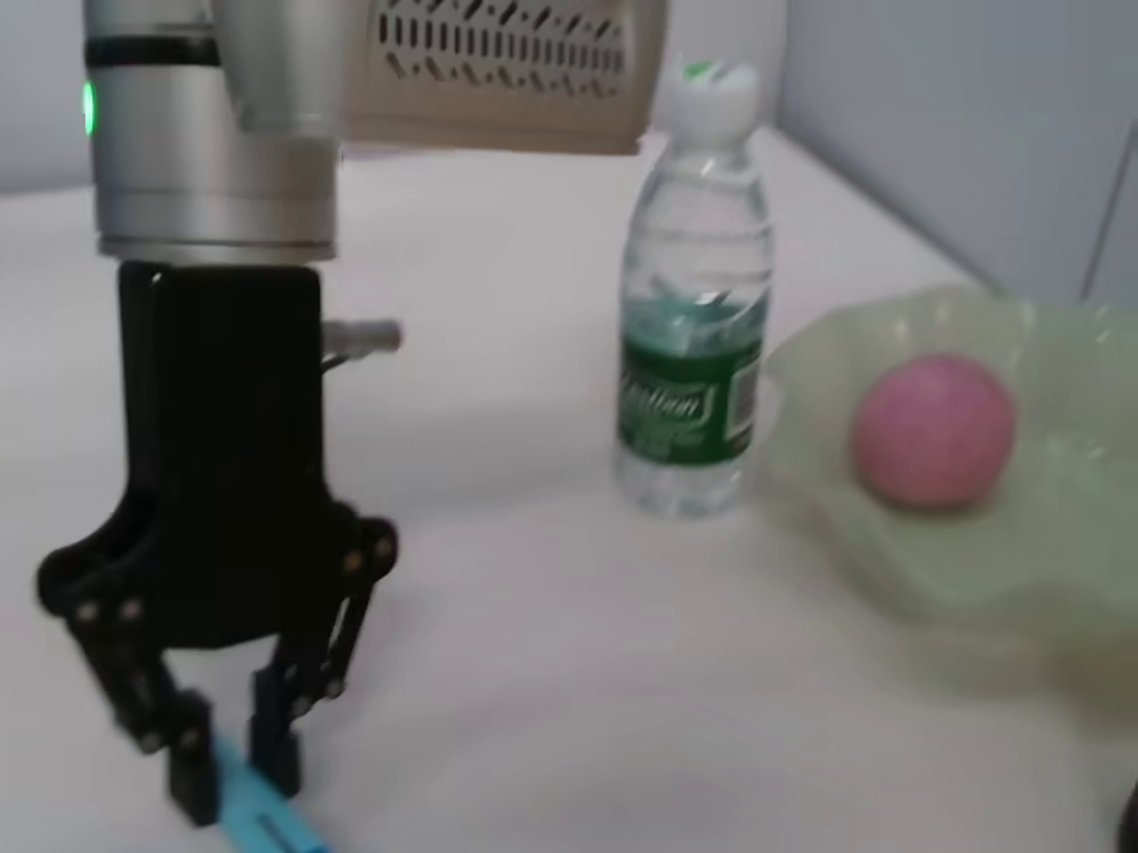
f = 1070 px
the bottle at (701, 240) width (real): 57 millimetres
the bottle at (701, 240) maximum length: 185 millimetres
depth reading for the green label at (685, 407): 430 millimetres
